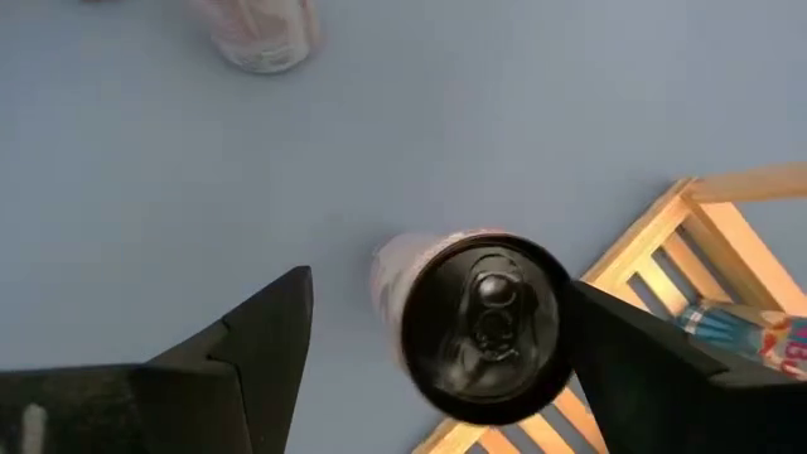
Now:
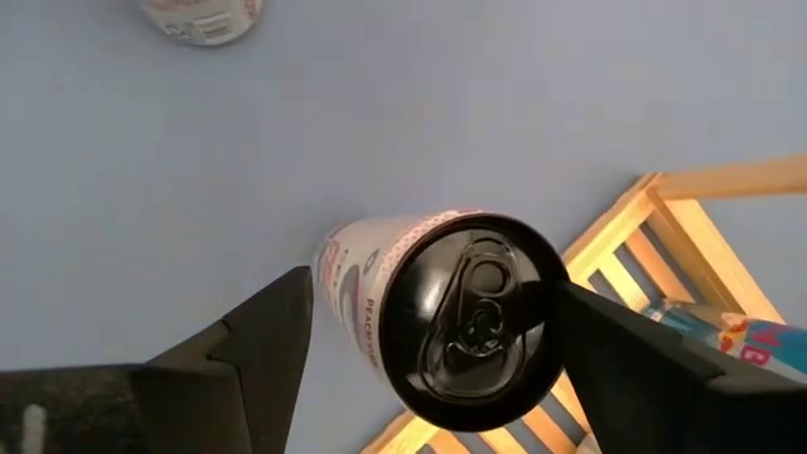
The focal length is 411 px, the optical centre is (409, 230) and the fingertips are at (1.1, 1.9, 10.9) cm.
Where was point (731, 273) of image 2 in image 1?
[769, 272]
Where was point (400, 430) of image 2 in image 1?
[449, 431]
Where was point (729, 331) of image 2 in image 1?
[772, 328]
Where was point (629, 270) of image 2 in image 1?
[667, 272]
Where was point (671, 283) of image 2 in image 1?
[708, 283]
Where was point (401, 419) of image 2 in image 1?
[448, 422]
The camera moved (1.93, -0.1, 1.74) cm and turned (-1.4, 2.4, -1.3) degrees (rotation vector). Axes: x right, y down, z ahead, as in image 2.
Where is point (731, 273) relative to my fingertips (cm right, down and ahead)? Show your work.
Match in image 1: (769, 272)
Lens distortion: small
With the camera's turn undone = (769, 272) rotated by (1.4, -2.4, 1.3) degrees = (738, 268)
Parallax in x = 738 - 731 = 7 px, too small to triangulate
Depth by eye ≈ 26.5 cm
Right of the camera ≈ 21.1 cm
Down from the camera ≈ 2.8 cm
Offset = (right, down, depth) - fingertips = (21.1, 2.8, 26.5) - (1.1, 1.9, 10.9) = (20.0, 0.9, 15.6) cm
Between the fingers? no
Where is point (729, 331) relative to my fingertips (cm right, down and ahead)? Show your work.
Match in image 1: (772, 328)
Lens distortion: small
With the camera's turn undone = (772, 328) rotated by (1.4, -2.4, 1.3) degrees = (738, 322)
Parallax in x = 738 - 729 = 9 px, too small to triangulate
Depth by eye ≈ 23.0 cm
Right of the camera ≈ 18.1 cm
Down from the camera ≈ 5.7 cm
Offset = (right, down, depth) - fingertips = (18.1, 5.7, 23.0) - (1.1, 1.9, 10.9) = (17.0, 3.8, 12.1) cm
Between the fingers? no
